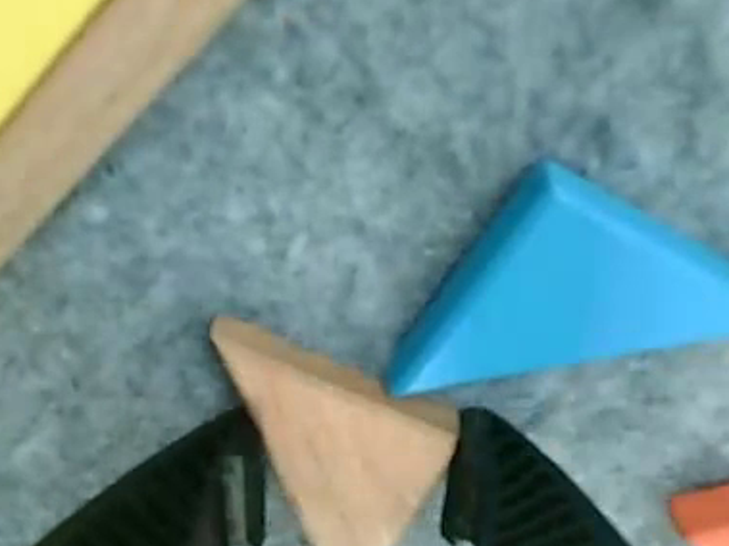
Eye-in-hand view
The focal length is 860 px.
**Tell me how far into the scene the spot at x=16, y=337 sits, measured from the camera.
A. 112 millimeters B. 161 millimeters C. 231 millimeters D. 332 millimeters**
A.

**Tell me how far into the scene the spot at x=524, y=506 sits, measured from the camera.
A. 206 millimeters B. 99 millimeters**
B.

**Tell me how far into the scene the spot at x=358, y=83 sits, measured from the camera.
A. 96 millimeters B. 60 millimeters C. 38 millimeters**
A.

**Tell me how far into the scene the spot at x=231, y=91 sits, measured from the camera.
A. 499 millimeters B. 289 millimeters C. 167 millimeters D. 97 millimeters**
D.

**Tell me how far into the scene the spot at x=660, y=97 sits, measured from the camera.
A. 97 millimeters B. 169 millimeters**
A.

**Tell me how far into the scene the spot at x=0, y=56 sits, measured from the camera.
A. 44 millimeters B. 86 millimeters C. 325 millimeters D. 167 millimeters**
B.

